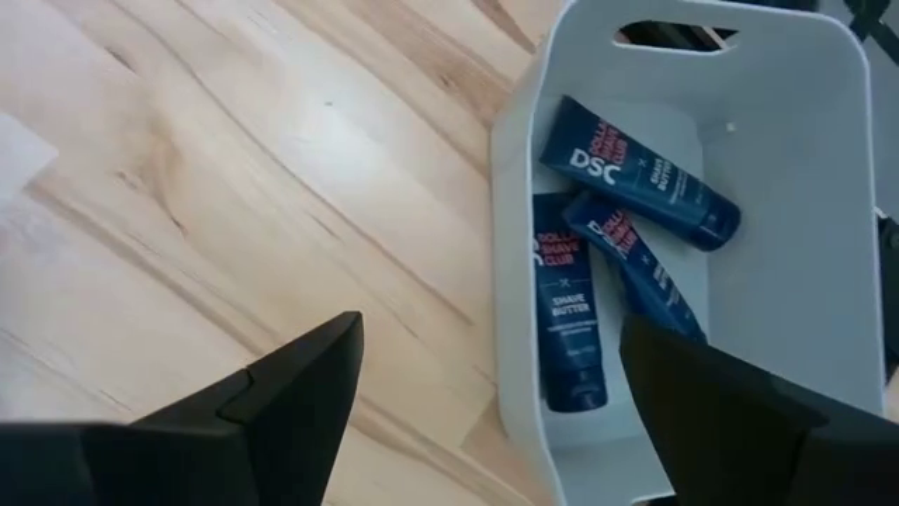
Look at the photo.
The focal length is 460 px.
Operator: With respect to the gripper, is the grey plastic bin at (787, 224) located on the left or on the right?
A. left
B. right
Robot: B
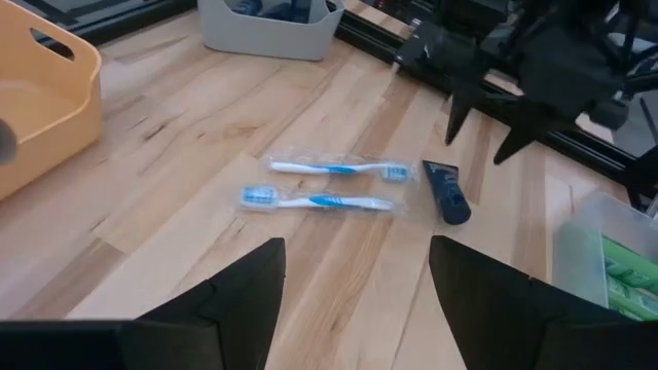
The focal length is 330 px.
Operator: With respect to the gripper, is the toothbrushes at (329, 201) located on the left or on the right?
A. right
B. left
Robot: B
